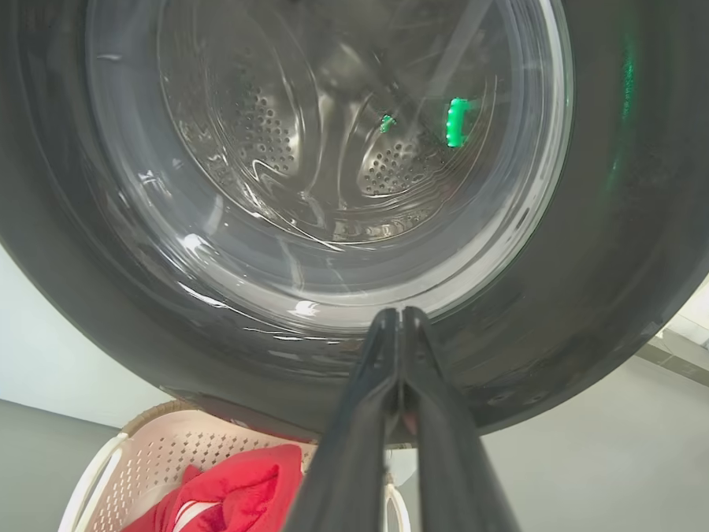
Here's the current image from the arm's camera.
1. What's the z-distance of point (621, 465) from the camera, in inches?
38.7 inches
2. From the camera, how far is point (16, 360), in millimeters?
424 millimeters
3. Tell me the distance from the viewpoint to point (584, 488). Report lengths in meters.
0.848 meters
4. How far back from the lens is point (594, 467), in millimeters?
923 millimeters
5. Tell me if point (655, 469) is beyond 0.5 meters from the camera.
yes
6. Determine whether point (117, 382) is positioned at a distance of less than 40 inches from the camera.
yes
